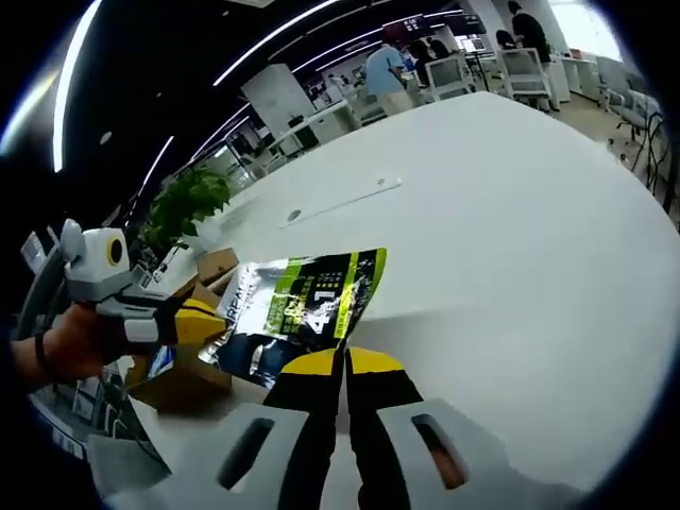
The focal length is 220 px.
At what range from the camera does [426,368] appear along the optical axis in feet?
0.515

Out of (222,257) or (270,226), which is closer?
(222,257)

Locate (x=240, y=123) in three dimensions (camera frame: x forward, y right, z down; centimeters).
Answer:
(480.8, -265.0, -337.8)

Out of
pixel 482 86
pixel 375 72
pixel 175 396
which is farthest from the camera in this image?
pixel 482 86

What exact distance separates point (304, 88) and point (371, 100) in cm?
356.3

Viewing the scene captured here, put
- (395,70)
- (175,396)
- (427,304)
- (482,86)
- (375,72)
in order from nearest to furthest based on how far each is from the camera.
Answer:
(427,304) < (175,396) < (395,70) < (375,72) < (482,86)

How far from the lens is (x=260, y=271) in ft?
0.692

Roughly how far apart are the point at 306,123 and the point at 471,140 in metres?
2.993

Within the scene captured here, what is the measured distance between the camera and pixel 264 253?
0.447 metres

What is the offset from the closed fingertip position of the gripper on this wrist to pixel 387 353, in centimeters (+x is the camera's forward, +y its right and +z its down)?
(5.7, 3.1, 3.7)

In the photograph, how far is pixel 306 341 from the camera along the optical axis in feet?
0.480

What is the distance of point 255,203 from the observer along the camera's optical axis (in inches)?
30.74

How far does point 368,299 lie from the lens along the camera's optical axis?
5.73 inches

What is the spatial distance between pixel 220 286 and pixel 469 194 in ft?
1.670

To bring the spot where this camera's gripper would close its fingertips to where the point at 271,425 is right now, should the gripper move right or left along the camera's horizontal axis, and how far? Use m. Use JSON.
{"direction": "left", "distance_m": 0.032}

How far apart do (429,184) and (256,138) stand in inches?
240.06

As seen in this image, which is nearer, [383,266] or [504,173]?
[383,266]

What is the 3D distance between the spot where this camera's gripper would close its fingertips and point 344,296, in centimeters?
3.7

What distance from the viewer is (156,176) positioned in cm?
429.3

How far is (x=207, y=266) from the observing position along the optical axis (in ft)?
1.082

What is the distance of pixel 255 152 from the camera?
5.079m

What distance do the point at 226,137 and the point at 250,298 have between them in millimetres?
6424

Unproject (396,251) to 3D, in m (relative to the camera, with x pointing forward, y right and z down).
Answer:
(0.270, 0.069, 0.000)

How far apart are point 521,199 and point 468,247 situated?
0.112 m

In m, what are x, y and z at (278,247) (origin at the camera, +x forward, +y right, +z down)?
(0.432, -0.123, -0.009)

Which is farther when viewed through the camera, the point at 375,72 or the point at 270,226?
the point at 375,72

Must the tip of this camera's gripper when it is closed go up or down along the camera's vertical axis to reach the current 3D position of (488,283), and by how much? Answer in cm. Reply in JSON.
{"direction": "up", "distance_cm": 2.5}
